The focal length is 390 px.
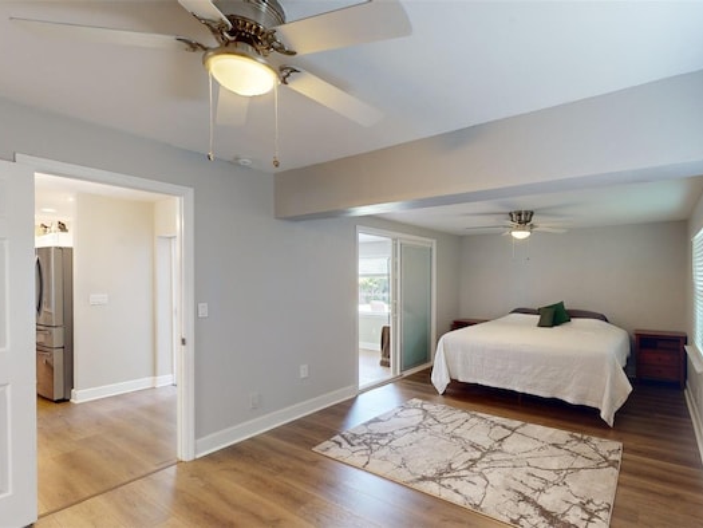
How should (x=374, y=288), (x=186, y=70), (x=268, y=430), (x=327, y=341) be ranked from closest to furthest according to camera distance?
1. (x=186, y=70)
2. (x=268, y=430)
3. (x=327, y=341)
4. (x=374, y=288)

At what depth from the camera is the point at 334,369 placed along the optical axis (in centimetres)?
430

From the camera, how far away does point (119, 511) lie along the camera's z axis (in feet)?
7.57

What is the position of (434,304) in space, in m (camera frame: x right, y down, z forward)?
(1.37, 0.67, 6.40)

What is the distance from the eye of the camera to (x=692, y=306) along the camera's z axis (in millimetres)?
4356

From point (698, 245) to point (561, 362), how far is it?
1.83m

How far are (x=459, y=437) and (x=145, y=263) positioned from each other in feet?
13.9

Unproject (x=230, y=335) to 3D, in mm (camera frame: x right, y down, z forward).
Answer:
(-1014, 601, 3239)

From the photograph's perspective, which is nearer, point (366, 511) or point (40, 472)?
point (366, 511)

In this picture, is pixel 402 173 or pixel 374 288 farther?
pixel 374 288

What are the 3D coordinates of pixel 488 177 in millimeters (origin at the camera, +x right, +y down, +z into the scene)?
(850, -540, 2420)

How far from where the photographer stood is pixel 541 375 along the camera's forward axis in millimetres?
4042

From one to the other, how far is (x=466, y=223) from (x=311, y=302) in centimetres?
281

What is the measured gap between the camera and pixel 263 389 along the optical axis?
351 cm

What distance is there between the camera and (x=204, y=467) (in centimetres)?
283

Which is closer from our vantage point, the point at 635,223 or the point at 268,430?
the point at 268,430

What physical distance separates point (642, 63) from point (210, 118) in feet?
7.19

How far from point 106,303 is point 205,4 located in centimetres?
448

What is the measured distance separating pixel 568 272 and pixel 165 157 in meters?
5.98

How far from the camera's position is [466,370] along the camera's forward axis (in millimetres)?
4505

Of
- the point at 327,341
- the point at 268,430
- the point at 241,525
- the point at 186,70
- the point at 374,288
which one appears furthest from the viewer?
the point at 374,288

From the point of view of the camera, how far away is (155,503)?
7.85 feet

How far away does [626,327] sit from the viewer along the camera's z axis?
227 inches
